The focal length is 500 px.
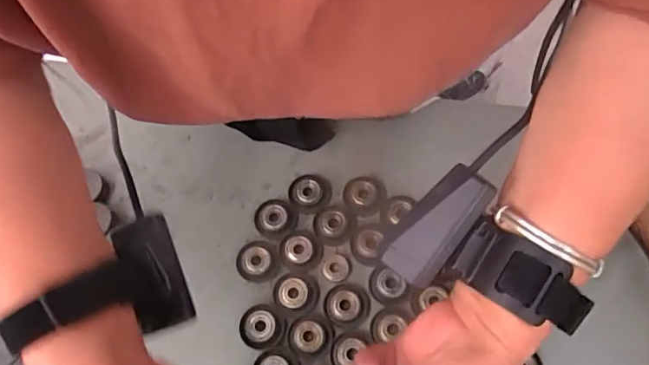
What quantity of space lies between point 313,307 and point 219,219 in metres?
0.107

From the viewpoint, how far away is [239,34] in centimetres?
22.1

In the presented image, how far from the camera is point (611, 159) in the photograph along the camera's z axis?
227mm

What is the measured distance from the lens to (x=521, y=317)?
0.245 metres

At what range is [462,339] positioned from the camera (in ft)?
0.831

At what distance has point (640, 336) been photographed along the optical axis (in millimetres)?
351

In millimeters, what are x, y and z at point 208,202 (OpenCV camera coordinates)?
(-96, 17, 415)

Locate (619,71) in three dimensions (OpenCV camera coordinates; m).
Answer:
(0.133, -0.050, 0.226)

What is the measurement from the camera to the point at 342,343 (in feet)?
1.167

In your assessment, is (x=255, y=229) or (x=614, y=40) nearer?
(x=614, y=40)

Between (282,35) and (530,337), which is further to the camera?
(530,337)

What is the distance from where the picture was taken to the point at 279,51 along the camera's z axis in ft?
0.763

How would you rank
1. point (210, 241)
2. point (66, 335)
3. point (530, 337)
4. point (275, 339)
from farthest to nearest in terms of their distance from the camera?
point (210, 241) → point (275, 339) → point (530, 337) → point (66, 335)

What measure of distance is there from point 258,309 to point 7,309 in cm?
18.0

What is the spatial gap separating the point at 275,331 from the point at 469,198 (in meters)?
0.185

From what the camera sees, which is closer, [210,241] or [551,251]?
[551,251]

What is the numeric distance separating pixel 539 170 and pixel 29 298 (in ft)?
0.822

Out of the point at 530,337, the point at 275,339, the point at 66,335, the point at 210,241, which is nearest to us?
the point at 66,335

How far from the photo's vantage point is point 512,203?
10.32 inches

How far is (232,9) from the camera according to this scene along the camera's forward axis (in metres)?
0.209

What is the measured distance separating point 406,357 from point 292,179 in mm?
183

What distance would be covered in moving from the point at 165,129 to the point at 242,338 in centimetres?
20.6

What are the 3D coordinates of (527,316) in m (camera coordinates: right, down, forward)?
(0.100, 0.066, 0.243)
